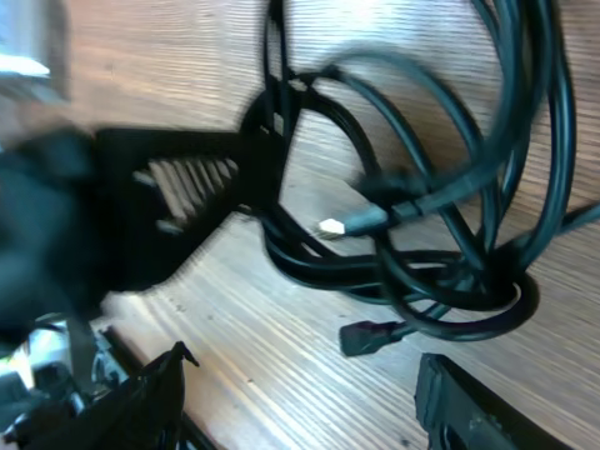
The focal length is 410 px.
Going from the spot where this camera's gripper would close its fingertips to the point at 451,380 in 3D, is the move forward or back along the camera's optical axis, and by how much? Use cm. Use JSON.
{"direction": "back", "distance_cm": 1.7}

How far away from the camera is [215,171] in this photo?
17.3 centimetres

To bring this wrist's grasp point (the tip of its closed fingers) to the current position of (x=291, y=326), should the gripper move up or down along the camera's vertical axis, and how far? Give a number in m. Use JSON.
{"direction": "down", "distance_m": 0.042}

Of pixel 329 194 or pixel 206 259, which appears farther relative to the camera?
pixel 206 259

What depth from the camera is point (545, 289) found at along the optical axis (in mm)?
174

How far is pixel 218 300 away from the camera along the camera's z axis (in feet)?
1.22

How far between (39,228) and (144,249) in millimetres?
36

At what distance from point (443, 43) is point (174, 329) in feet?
1.29

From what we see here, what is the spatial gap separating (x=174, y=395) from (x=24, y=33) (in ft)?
0.46

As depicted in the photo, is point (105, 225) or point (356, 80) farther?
point (356, 80)

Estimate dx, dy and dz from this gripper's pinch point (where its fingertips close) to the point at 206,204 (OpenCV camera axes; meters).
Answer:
(-0.040, -0.043, 0.074)

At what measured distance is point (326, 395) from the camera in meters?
0.29

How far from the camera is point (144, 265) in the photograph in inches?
6.07

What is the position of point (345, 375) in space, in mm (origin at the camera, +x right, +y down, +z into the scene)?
(31, 102, 274)

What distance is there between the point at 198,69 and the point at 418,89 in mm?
194

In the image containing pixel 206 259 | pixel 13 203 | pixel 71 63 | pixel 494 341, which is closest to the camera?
pixel 13 203

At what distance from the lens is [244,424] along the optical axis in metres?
0.39

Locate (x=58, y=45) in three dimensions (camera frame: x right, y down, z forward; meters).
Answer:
(-0.093, -0.069, 0.157)

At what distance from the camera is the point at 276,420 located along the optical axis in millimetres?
345

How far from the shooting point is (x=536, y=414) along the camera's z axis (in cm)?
18.8

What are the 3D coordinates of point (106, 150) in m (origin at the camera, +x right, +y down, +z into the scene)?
(-0.070, -0.027, 0.148)

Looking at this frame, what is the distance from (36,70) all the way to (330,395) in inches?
10.08

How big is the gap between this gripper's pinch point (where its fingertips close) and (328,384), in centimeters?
21.0

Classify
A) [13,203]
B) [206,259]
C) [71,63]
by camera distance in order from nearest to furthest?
[13,203]
[206,259]
[71,63]

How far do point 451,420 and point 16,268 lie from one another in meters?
0.14

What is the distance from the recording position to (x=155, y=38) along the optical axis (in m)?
0.36

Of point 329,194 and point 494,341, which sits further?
point 329,194
